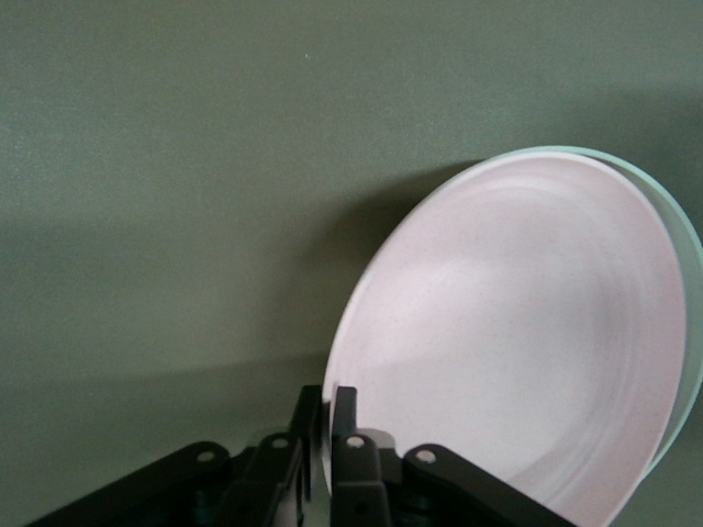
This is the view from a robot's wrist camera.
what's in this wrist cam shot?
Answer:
A black gripper has its fingers at the rim of a pale pink round dish, with a pale green-rimmed one behind it, against a plain grey-green surface.
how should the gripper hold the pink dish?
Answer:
Pinch the rim, gently but firmly.
The spot at 243,459 — depth in inches?
Answer:
4.7 inches
distance from camera to the spot at 620,156 in inches?
Answer:
8.5 inches
how far away is the pink plate at 528,340 from the camera in this shot
Answer in inches.
Answer:
7.9 inches
Which sits closer to the camera, the spot at 490,411 or the spot at 292,37, in this frame?
Answer:
The spot at 292,37
